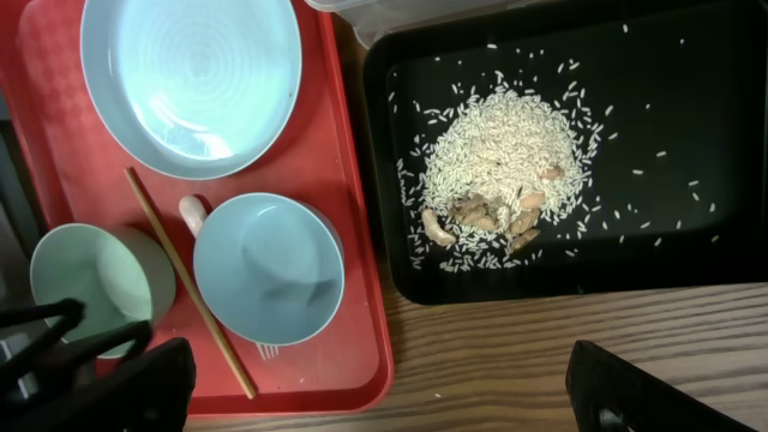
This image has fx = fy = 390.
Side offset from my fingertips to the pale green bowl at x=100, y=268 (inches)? 10.6 inches to the left
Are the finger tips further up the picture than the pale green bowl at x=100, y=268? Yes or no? no
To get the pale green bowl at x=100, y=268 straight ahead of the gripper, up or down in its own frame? down
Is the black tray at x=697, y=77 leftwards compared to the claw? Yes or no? no
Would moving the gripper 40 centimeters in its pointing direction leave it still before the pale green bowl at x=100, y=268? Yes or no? no
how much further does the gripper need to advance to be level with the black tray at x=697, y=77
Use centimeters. 20.0 centimeters
